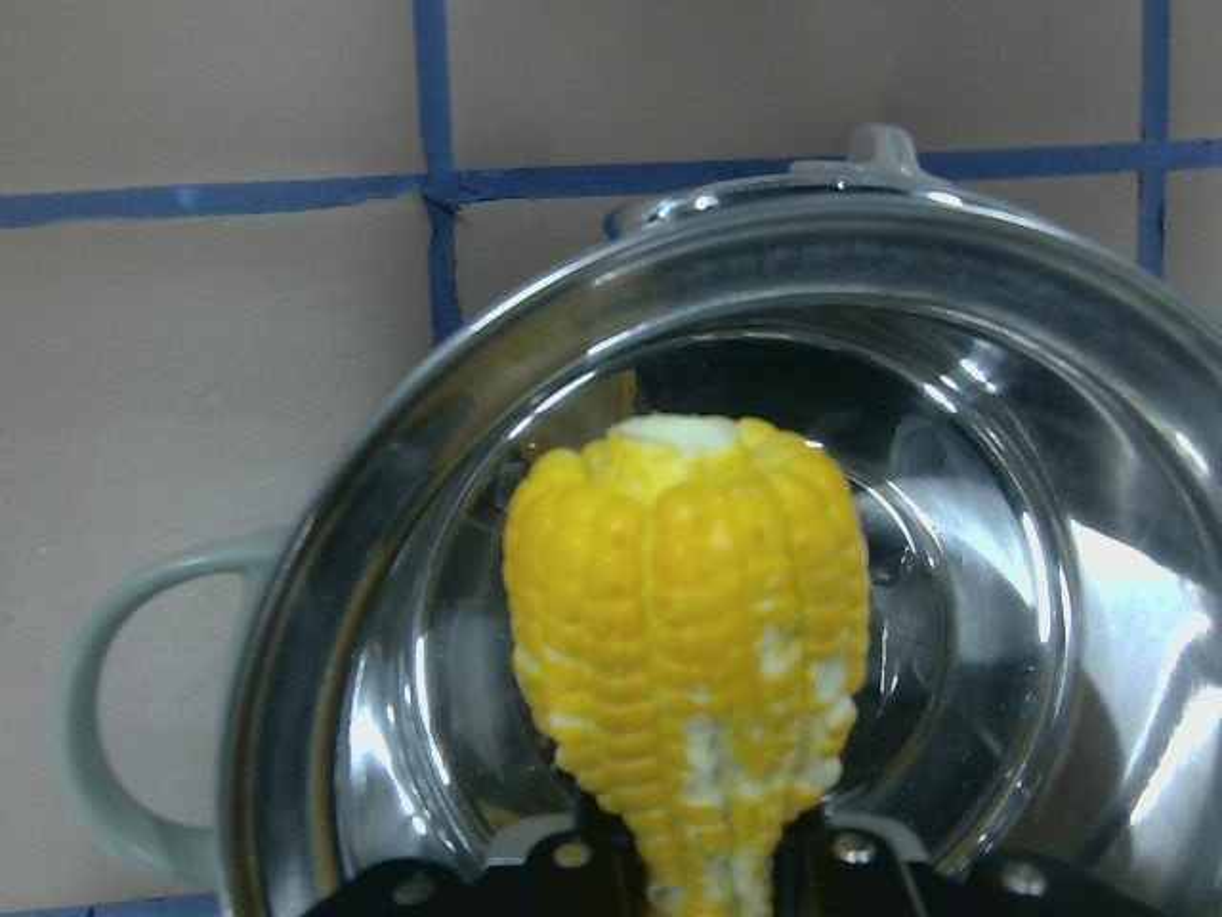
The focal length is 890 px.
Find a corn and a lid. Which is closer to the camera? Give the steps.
Corn: pixel (690, 587), depth: about 10.6 cm
Lid: pixel (995, 746), depth: about 26.2 cm
Compare the depths: 10.6 < 26.2
Closer: corn
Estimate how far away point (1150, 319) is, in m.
0.176
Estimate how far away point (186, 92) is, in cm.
27.4
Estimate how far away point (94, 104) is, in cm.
27.2
